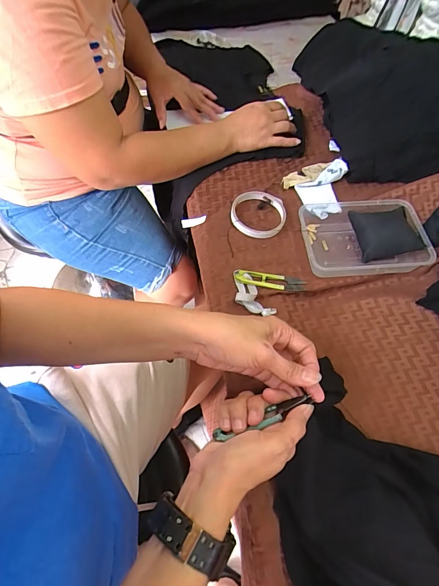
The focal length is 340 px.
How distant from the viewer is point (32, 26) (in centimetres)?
37.5

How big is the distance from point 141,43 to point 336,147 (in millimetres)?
423

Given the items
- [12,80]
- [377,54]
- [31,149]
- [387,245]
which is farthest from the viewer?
[377,54]

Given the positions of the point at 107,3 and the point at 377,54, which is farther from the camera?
the point at 377,54

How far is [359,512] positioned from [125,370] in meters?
0.34

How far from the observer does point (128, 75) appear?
2.255ft

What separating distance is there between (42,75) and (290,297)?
0.41 m

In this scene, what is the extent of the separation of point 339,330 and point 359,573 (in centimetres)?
25.9

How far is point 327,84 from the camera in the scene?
0.62m

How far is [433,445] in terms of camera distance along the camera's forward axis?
0.39 metres

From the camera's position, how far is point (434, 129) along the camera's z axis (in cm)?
56.4

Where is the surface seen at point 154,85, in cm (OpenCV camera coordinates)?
(-13.3, -42.3, 68.4)

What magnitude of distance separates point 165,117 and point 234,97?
26.0cm

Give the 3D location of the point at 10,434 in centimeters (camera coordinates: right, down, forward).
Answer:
(-14.9, 10.1, 24.0)

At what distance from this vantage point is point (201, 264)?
49.4cm

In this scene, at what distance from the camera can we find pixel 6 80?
395 mm

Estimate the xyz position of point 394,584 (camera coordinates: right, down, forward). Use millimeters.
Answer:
(159, 265, 305)

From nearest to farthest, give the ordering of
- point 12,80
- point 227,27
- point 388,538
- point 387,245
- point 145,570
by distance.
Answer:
1. point 145,570
2. point 388,538
3. point 12,80
4. point 387,245
5. point 227,27

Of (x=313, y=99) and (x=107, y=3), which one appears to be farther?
(x=313, y=99)

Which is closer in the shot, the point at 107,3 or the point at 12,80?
the point at 12,80

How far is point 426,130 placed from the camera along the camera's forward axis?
0.56 metres

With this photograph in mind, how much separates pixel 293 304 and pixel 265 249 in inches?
3.76

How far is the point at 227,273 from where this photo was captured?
476mm
